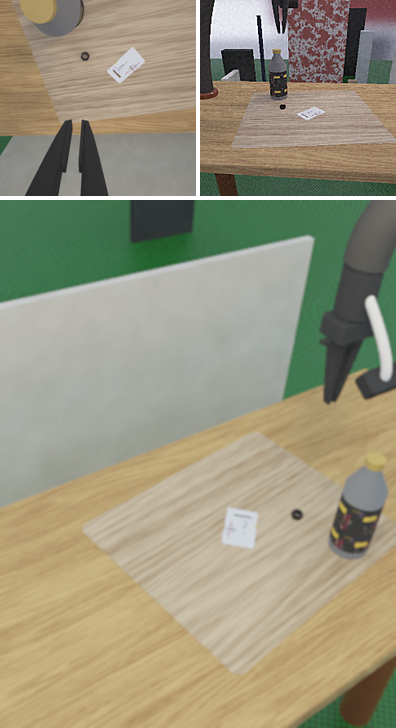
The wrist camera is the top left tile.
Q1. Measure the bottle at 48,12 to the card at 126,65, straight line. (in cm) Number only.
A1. 25.8

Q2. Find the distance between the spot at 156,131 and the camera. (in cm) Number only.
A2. 48.5

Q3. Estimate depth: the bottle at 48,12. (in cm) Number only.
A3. 11.7

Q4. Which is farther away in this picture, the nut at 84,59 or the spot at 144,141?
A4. spot at 144,141

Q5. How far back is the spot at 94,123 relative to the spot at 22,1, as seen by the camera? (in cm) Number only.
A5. 34.3

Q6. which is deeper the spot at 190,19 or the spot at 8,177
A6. spot at 8,177

